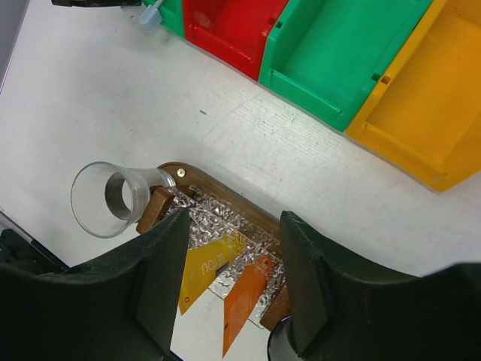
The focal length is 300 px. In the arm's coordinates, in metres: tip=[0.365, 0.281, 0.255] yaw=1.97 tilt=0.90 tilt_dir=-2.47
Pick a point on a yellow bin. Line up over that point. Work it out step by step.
Yellow bin: pixel (418, 119)
Spot straight below the gripper: (295, 191)
Gap right in the image ≈ 0.141 m
Gap up in the image ≈ 0.086 m
Image right, in the arm's axes = (cos(yaw), sin(yaw)) = (cos(1.97), sin(1.97)) = (-0.389, 0.921)
Image up, in the arm's axes = (-sin(yaw), cos(yaw)) = (-0.921, -0.389)
Move = gap right × image right + gap up × image up = 0.141 × (-0.389, 0.921) + 0.086 × (-0.921, -0.389) = (-0.134, 0.096) m
Target = tip + move = (0.365, 0.281) + (-0.134, 0.096) = (0.231, 0.377) m
Length of the move = √((-0.134)² + 0.096²) = 0.165 m
Lined up already (within 0.02 m)? 0.165 ≥ 0.02, so no
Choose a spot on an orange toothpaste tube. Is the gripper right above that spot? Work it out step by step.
Orange toothpaste tube: pixel (241, 300)
Spot straight below the gripper: (295, 191)
Gap right in the image ≈ -0.023 m
Gap up in the image ≈ -0.082 m
Image right, in the arm's axes = (cos(yaw), sin(yaw)) = (cos(1.97), sin(1.97)) = (-0.389, 0.921)
Image up, in the arm's axes = (-sin(yaw), cos(yaw)) = (-0.921, -0.389)
Move = gap right × image right + gap up × image up = -0.023 × (-0.389, 0.921) + (-0.082) × (-0.921, -0.389) = (0.084, 0.011) m
Target = tip + move = (0.365, 0.281) + (0.084, 0.011) = (0.449, 0.292) m
Length of the move = √(0.084² + 0.011²) = 0.085 m
Lined up (within 0.02 m)? 0.085 ≥ 0.02, so no
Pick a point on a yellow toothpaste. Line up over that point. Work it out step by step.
Yellow toothpaste: pixel (206, 261)
Spot straight below the gripper: (295, 191)
Gap right in the image ≈ -0.063 m
Gap up in the image ≈ -0.058 m
Image right, in the arm's axes = (cos(yaw), sin(yaw)) = (cos(1.97), sin(1.97)) = (-0.389, 0.921)
Image up, in the arm's axes = (-sin(yaw), cos(yaw)) = (-0.921, -0.389)
Move = gap right × image right + gap up × image up = -0.063 × (-0.389, 0.921) + (-0.058) × (-0.921, -0.389) = (0.078, -0.035) m
Target = tip + move = (0.365, 0.281) + (0.078, -0.035) = (0.443, 0.246) m
Length of the move = √(0.078² + (-0.035)²) = 0.085 m
Lined up already (within 0.02 m)? 0.085 ≥ 0.02, so no
